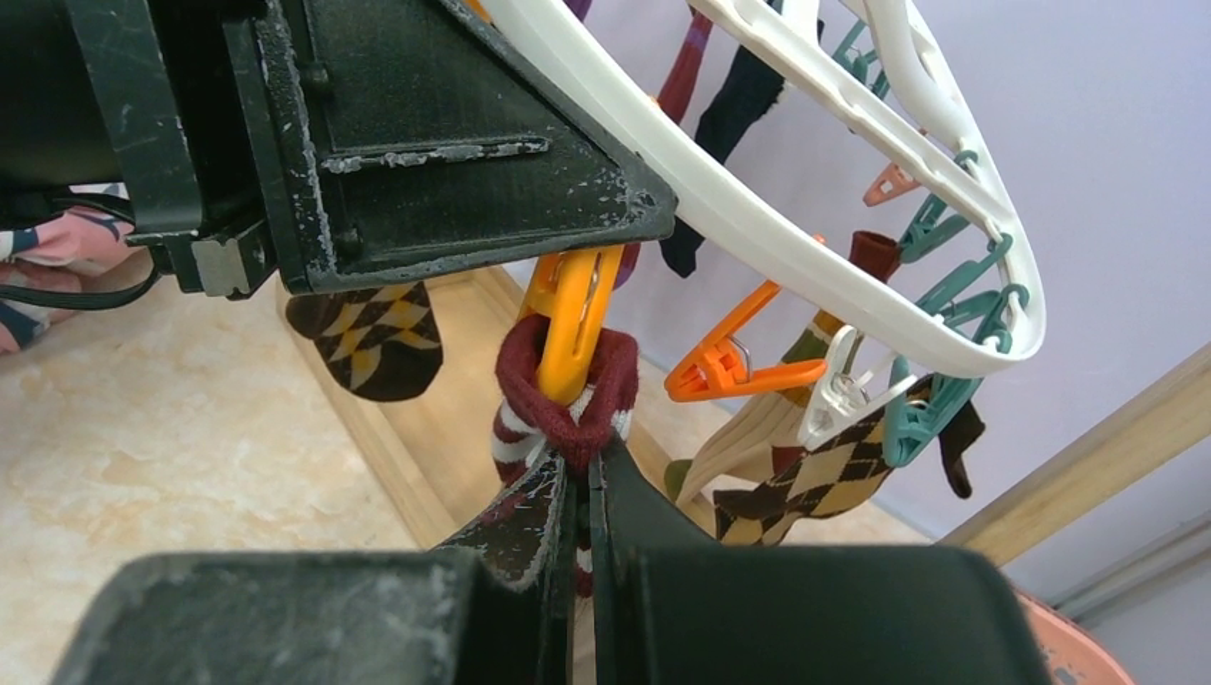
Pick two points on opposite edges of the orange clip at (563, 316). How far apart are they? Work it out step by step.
Real size ≈ 2.0 cm
Endpoints: (524, 305), (599, 328)
Size in the image = √((599 - 524)² + (328 - 305)²) = 78 px
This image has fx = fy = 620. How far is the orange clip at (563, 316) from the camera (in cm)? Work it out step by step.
Distance from the camera = focal length × real size / size in the image = 620 × 2.0 / 78 = 15.9 cm
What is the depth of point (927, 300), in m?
0.33
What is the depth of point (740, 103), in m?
0.42
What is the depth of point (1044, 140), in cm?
53.5
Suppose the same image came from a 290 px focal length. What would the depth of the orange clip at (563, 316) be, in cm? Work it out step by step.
Distance from the camera = focal length × real size / size in the image = 290 × 2.0 / 78 = 7.4 cm
